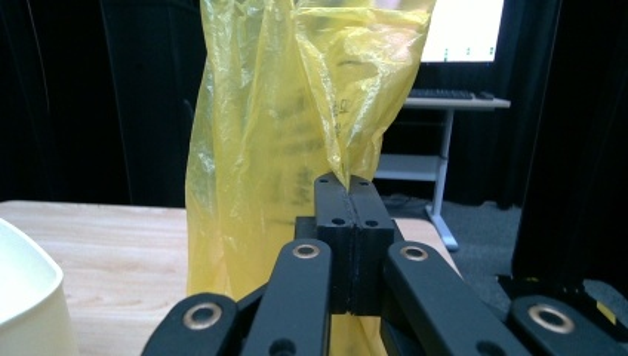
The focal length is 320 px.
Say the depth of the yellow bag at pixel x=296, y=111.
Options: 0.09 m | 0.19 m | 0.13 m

0.13 m

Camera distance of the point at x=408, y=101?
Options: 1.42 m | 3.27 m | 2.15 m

1.42 m

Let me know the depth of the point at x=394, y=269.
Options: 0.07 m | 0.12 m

0.07 m

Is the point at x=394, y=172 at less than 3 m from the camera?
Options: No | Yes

Yes

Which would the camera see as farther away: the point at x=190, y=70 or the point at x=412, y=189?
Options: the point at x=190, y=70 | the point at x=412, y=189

the point at x=412, y=189

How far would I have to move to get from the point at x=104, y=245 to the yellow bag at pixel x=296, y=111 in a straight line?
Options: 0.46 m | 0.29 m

0.46 m

